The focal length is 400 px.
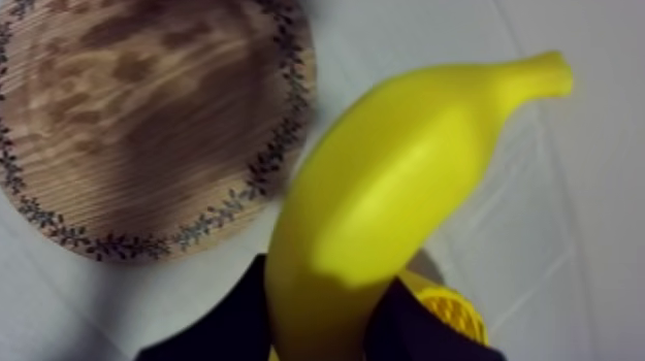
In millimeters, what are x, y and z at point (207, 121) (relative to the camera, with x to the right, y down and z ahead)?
(-95, -49, 320)

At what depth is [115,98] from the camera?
293mm

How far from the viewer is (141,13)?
0.286m

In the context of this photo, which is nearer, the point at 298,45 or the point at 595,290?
the point at 298,45

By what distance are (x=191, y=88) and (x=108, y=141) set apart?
8.3 centimetres

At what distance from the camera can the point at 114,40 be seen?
28.4 cm

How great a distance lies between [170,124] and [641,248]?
58.2 centimetres

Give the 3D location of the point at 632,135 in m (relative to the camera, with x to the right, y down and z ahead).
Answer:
(0.347, -0.050, 0.350)

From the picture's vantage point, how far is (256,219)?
0.351m

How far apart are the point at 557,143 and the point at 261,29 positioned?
38.5 cm

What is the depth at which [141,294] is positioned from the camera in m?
0.330

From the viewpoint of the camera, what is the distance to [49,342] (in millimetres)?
305

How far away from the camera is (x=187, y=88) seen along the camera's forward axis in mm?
310

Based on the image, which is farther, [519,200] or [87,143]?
[519,200]

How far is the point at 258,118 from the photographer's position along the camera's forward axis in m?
0.328

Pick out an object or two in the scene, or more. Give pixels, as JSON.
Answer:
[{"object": "banana", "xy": [389, 199]}, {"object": "basket lattice", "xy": [445, 313]}]

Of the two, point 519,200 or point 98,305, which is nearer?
point 98,305

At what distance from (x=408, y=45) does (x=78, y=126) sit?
0.308 metres
